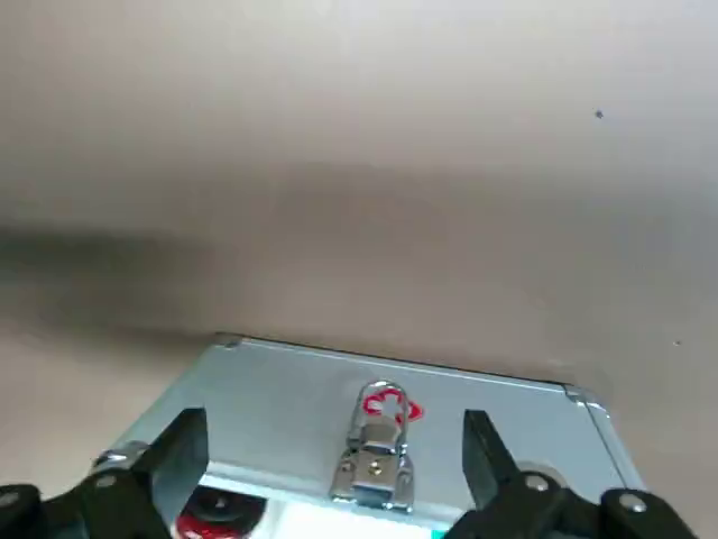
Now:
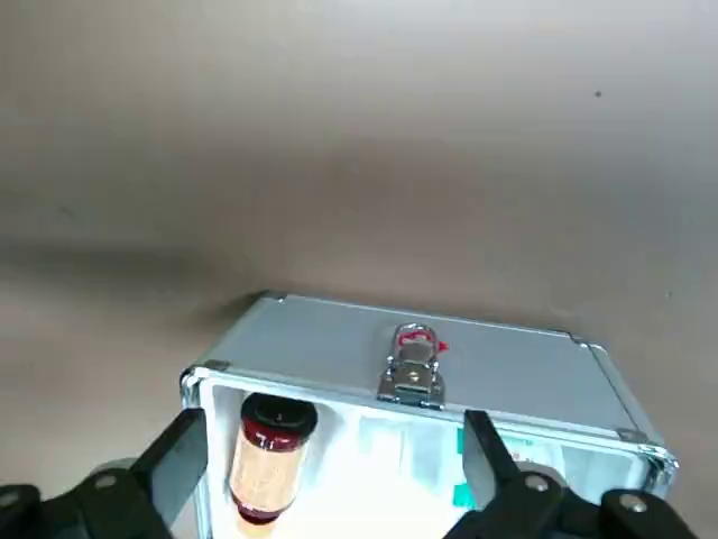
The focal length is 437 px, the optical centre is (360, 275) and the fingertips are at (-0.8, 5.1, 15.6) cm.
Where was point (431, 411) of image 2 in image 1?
[396, 515]
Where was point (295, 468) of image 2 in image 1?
out of view
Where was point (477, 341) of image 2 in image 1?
[456, 401]
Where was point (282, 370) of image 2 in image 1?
[222, 453]
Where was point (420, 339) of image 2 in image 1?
[389, 403]
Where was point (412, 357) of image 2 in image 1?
[375, 438]
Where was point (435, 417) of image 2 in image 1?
[402, 522]
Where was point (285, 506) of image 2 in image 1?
out of view
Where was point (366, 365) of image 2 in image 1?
[322, 440]
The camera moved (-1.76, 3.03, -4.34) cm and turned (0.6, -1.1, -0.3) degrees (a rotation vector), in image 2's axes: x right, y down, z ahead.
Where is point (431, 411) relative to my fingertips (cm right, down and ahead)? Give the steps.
Same point in image 1: (396, 515)
Lens distortion: small
Without the rotation = (396, 515) rotated by (-0.6, 1.1, 0.3) degrees = (403, 522)
Shift in y = 522 - 411 = 111 px
Pixels from centre = 522 - 275 = 247 px
Depth = (focal length * move down - pixels from centre * move ahead) / shift = (437 * 3.03 - 247 * (-4.34)) / 111 = (1324.11 - (-1071.98)) / 111 = 2396.09 / 111 = 21.6 cm
Right of the camera = (x - centre x) * depth / focal length = (431 - 360) * 21.6 / 437 = 3.5 cm
Down from the camera = (y - centre y) * depth / focal length = (411 - 275) * 21.6 / 437 = 6.7 cm
From the fingertips = (right, down, depth) - fingertips = (3.5, 6.7, 21.6) - (-0.8, 5.1, 15.6) = (4.3, 1.6, 6.0) cm
If I closed now, would that point be between the fingertips? no
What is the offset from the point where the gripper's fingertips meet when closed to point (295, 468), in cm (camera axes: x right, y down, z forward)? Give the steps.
Same point in image 1: out of view, so can't triangulate
Depth ~ 25.4 cm
Right of the camera = (x - centre x) * depth / focal length = (295 - 360) * 25.4 / 437 = -3.8 cm
Down from the camera = (y - centre y) * depth / focal length = (468 - 275) * 25.4 / 437 = 11.2 cm
From the fingertips = (right, down, depth) - fingertips = (-3.8, 11.2, 25.4) - (-0.8, 5.1, 15.6) = (-3.0, 6.1, 9.8) cm
If I closed now, would that point be between the fingertips? no
